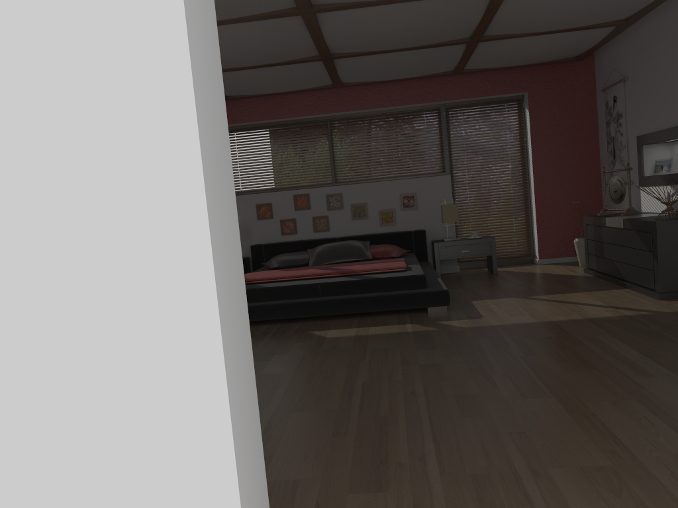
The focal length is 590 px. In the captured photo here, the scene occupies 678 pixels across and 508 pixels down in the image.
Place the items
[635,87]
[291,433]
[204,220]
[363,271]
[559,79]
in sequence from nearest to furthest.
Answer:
1. [204,220]
2. [291,433]
3. [363,271]
4. [635,87]
5. [559,79]

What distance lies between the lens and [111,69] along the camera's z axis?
39.3 inches

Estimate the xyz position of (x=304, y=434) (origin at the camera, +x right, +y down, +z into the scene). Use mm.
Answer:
(-146, 773, 2515)

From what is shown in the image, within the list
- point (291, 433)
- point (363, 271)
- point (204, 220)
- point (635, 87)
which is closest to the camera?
point (204, 220)

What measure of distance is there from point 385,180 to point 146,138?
6.62 meters

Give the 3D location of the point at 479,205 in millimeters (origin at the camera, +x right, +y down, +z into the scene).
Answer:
(1784, -620, 7480)

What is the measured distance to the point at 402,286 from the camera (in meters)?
5.01

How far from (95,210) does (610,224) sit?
17.4 ft

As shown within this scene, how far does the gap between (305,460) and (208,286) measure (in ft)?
4.71

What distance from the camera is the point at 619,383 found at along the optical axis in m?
2.77

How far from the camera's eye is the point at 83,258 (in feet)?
3.39

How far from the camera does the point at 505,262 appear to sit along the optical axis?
7.49 m

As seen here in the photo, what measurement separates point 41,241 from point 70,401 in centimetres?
29

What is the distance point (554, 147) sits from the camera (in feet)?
23.3

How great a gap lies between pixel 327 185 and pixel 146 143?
657 cm

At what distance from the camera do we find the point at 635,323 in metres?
3.87

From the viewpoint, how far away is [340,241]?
7139 millimetres

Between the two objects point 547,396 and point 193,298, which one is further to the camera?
point 547,396

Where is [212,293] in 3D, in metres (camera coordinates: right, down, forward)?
(-0.22, 0.07, 1.02)

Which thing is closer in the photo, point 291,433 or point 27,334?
point 27,334

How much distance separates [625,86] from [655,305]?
2.91 m

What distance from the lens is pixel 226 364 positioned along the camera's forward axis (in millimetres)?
1038

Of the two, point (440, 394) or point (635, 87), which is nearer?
point (440, 394)
